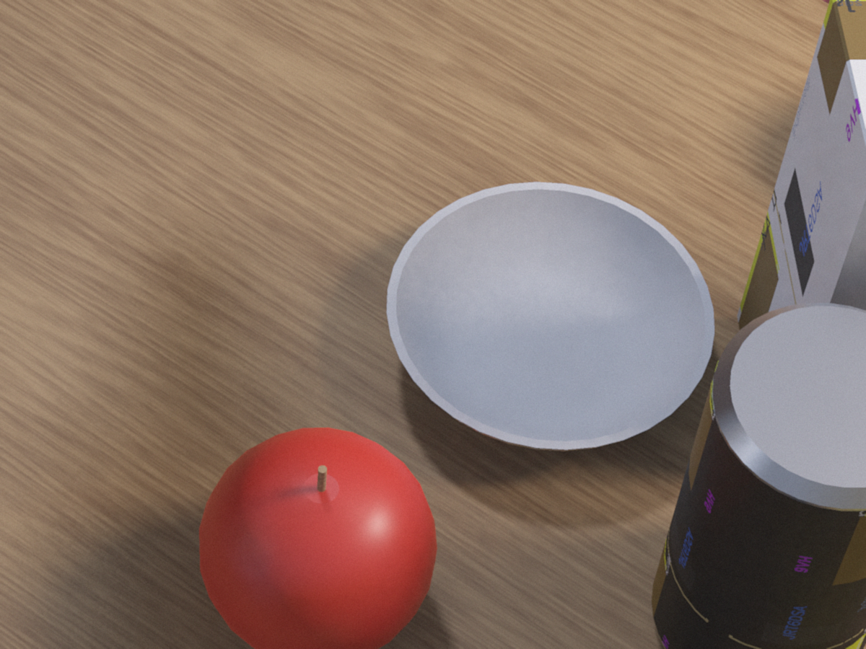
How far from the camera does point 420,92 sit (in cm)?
85.3

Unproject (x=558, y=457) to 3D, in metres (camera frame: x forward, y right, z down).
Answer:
(0.768, 0.040, 0.042)

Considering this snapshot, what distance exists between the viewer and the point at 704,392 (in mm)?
787

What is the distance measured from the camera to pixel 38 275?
79.5cm

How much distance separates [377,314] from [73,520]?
0.124m

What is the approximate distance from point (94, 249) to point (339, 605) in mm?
185

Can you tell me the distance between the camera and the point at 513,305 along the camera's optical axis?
79.7 cm

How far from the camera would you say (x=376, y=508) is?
2.235 feet

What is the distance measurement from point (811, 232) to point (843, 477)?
105 mm

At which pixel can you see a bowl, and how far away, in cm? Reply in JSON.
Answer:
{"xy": [550, 316], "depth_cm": 79.5}

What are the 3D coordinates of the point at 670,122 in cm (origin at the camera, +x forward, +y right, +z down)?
(85.3, 8.4, -7.1)

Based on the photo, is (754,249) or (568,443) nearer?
(568,443)

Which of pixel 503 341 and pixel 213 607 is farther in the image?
pixel 503 341

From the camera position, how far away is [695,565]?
26.87 inches

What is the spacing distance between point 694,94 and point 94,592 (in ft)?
0.941

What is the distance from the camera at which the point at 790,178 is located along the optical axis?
0.729 metres

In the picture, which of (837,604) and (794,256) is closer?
(837,604)

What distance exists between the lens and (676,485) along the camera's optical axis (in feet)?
2.510
